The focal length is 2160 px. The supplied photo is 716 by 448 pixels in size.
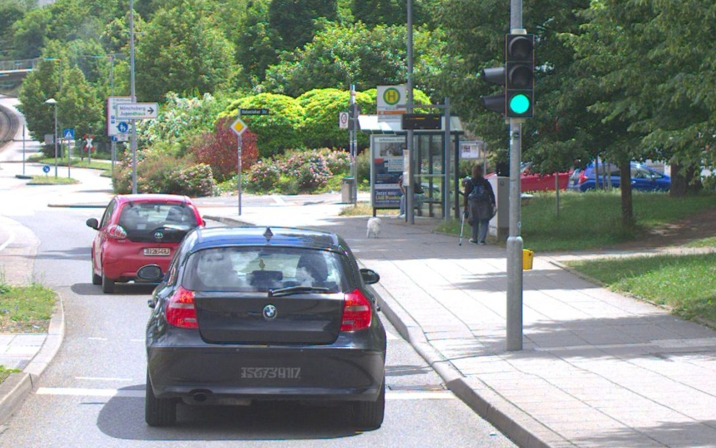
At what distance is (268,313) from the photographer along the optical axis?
14407mm

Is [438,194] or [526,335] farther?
[438,194]

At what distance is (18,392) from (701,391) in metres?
5.27

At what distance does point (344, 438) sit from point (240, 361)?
43.3 inches

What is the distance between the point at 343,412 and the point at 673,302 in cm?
1267

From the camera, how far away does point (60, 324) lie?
23792mm

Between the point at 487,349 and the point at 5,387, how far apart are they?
6.51 meters

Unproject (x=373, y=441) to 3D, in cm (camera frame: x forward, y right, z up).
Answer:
(1492, 11, -150)

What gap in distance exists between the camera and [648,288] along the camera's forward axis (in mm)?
28754

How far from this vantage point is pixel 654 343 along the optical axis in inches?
862

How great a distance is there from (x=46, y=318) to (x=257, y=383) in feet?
33.5

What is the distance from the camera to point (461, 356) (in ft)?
70.2

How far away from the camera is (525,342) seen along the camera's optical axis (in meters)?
22.3

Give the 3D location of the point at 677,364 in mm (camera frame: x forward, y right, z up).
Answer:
(19695, 2909, -1268)

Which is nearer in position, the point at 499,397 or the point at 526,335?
the point at 499,397

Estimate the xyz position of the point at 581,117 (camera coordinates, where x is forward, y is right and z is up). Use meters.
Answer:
(40.93, 4.23, 1.99)

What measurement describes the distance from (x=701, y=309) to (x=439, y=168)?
35.8 m

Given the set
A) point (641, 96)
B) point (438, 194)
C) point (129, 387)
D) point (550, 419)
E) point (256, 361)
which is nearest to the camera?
point (256, 361)

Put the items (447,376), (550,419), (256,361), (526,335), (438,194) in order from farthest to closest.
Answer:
(438,194)
(526,335)
(447,376)
(550,419)
(256,361)

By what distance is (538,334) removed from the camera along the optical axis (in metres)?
21.4

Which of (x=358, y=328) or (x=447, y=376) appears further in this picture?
(x=447, y=376)

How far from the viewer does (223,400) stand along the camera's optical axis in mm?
14299

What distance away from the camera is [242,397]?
14345 mm
